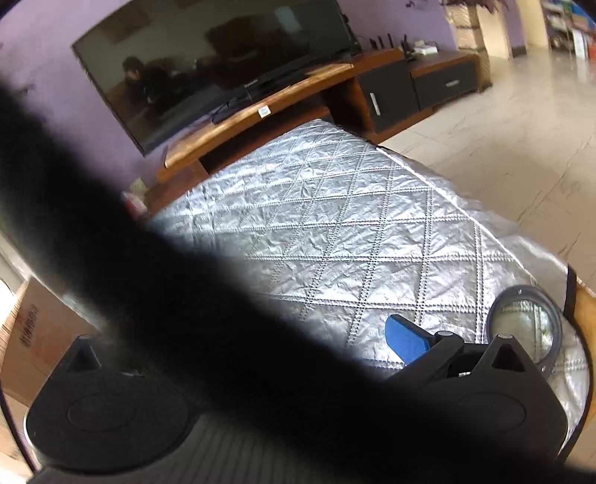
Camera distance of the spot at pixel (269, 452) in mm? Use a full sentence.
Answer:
The spot at pixel (269, 452) lies at roughly 40mm from the camera.
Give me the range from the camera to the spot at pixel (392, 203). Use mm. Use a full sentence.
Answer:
The distance from the camera to the spot at pixel (392, 203) comes out to 278mm.
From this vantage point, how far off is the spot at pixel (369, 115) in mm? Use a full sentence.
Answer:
Along the camera's viewing axis, the spot at pixel (369, 115) is 1024mm out.
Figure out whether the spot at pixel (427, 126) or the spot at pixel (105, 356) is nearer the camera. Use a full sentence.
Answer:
Depth-wise, of the spot at pixel (105, 356) and the spot at pixel (427, 126), the nearer is the spot at pixel (105, 356).
